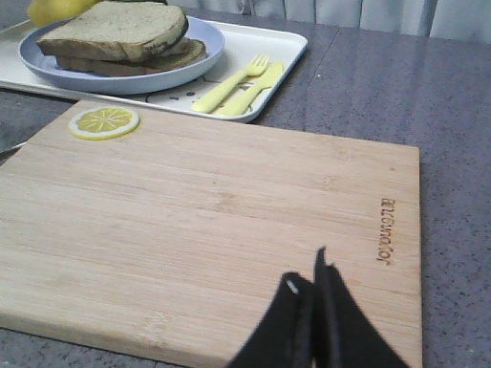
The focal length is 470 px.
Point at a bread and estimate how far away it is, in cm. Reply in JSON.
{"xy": [116, 31], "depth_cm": 50.9}
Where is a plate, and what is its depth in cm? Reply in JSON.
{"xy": [41, 64], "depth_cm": 53.5}
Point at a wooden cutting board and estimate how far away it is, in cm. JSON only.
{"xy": [149, 241], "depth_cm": 31.0}
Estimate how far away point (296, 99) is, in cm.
53.1
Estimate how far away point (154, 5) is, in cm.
55.9
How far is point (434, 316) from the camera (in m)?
0.293
